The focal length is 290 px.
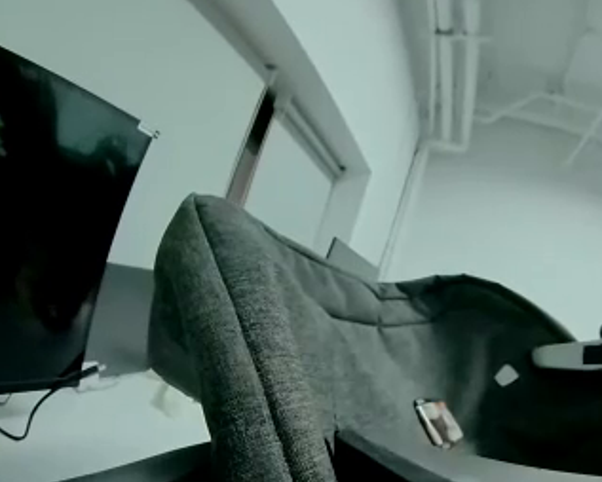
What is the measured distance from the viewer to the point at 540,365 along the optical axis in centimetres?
21.4

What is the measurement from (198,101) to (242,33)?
282 mm

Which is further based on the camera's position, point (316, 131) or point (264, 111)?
point (316, 131)

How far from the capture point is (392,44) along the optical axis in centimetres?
150.4

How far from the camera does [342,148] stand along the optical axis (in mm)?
1474

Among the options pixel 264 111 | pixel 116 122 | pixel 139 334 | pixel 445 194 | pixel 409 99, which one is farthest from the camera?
pixel 445 194

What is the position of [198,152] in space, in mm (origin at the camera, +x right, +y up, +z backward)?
(-293, 261, -808)

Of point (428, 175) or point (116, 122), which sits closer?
point (116, 122)

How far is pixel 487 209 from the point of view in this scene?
93.40 inches

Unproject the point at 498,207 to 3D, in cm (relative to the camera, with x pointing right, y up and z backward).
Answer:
(177.4, 35.2, -233.8)

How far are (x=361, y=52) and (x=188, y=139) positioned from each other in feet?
2.994

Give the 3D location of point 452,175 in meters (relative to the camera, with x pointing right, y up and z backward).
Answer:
(1.427, 0.654, -2.570)

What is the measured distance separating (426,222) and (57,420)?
108.87 inches

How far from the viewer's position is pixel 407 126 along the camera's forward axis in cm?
213.6

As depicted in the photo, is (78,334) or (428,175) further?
(428,175)

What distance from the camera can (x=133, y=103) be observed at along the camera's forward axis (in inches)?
23.80

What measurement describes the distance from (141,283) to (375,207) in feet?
5.227

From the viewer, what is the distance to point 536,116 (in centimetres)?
229.8

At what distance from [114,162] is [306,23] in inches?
32.78

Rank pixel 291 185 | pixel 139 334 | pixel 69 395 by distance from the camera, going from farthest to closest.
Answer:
pixel 291 185
pixel 139 334
pixel 69 395

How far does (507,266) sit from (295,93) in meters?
2.246

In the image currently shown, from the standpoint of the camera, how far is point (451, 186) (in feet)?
8.376

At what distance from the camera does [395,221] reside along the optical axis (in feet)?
8.207
